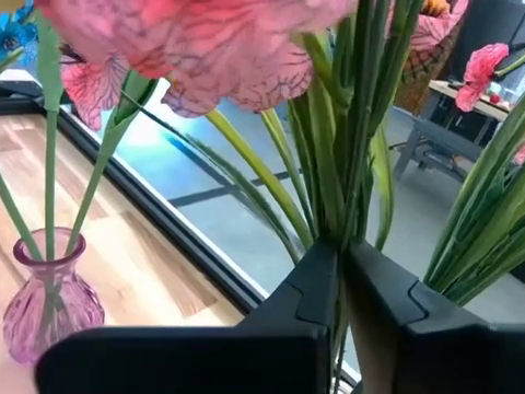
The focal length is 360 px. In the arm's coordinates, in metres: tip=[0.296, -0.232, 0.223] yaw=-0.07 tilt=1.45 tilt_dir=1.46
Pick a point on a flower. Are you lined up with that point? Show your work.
Flower: at (9, 37)
Spot straight below the gripper: (346, 254)
Offset right in the image ≈ -0.247 m
Offset up in the image ≈ 0.210 m
Image right, in the arm's axes = (cos(yaw), sin(yaw)) = (cos(-0.07), sin(-0.07)) = (0.998, -0.070)
Image up, in the arm's axes = (-sin(yaw), cos(yaw)) = (0.070, 0.998)
Move = offset right × image right + offset up × image up = -0.247 × (0.998, -0.070) + 0.210 × (0.070, 0.998) = (-0.232, 0.227) m
New position = tip + move = (0.296, -0.232) + (-0.232, 0.227) = (0.064, -0.005) m
Distance to move = √((-0.232)² + 0.227²) = 0.325 m
Lined up (within 0.02 m)? 0.325 ≥ 0.02, so no
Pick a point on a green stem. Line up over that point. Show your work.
Green stem: at (53, 115)
Spot straight below the gripper: (346, 254)
Offset right in the image ≈ -0.163 m
Offset up in the image ≈ 0.125 m
Image right, in the arm's axes = (cos(yaw), sin(yaw)) = (cos(-0.07), sin(-0.07)) = (0.998, -0.070)
Image up, in the arm's axes = (-sin(yaw), cos(yaw)) = (0.070, 0.998)
Move = offset right × image right + offset up × image up = -0.163 × (0.998, -0.070) + 0.125 × (0.070, 0.998) = (-0.154, 0.136) m
New position = tip + move = (0.296, -0.232) + (-0.154, 0.136) = (0.142, -0.096) m
Distance to move = √((-0.154)² + 0.136²) = 0.205 m
Lined up to begin with (within 0.02 m)? 0.205 ≥ 0.02, so no
